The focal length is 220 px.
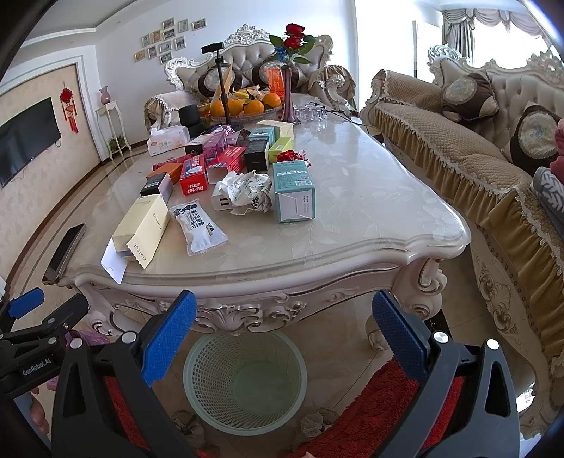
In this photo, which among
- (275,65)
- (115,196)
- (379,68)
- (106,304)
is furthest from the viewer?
(379,68)

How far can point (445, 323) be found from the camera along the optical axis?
1.786 feet

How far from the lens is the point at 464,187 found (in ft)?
1.816

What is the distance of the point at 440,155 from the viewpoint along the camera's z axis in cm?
65.6

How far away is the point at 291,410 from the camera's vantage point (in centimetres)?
27.8

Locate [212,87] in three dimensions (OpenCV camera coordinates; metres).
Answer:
(-0.647, -1.267, 1.522)

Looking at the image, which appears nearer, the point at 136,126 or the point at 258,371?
the point at 258,371

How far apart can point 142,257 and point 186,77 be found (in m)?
2.258

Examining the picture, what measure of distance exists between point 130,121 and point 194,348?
11.804 ft

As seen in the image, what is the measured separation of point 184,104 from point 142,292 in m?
1.905

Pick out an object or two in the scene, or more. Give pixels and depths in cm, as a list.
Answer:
- basket (245, 377): 44.8 cm
- table (370, 218): 26.5 cm

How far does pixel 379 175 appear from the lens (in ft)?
1.149

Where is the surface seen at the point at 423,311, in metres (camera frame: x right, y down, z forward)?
(0.258, 0.152, 0.323)

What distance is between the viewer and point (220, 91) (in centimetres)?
77.9

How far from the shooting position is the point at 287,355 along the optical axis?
0.400 m

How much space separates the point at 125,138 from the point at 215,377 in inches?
146.23

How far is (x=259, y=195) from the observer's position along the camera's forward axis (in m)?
0.260

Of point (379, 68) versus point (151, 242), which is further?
point (379, 68)
